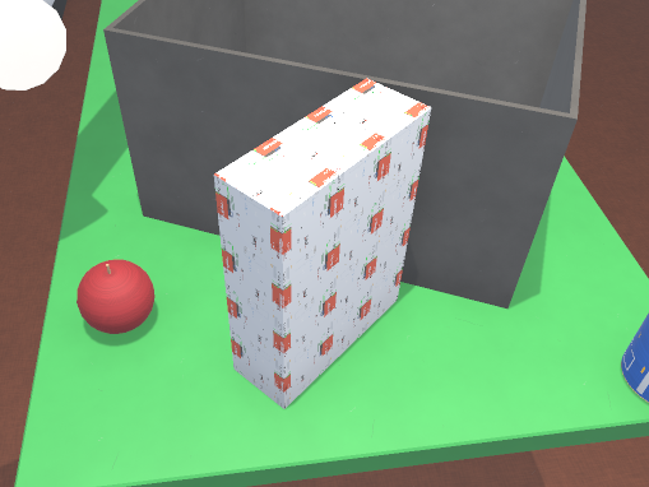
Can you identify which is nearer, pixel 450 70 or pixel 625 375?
pixel 625 375

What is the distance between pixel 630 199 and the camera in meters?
2.188

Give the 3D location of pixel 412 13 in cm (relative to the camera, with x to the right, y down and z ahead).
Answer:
(10.4, -27.3, 78.4)

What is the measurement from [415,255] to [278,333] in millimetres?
200

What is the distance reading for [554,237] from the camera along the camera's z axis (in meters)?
0.723

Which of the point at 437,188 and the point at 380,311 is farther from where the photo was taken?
the point at 380,311

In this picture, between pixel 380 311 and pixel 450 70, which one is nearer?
pixel 380 311

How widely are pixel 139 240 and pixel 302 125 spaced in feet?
0.988

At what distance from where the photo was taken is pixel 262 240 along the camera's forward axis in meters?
0.432

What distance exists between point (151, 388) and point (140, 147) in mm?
240

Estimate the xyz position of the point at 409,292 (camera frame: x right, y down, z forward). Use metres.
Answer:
(0.085, 0.049, 0.658)

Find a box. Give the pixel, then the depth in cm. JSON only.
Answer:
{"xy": [318, 233], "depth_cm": 45.0}

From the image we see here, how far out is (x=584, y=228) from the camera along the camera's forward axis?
735mm

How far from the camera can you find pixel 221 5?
2.547 feet

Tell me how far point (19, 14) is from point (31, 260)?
153.6 cm

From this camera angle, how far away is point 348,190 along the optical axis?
0.454m

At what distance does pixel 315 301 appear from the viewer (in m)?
0.500

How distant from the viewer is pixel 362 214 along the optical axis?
491 mm
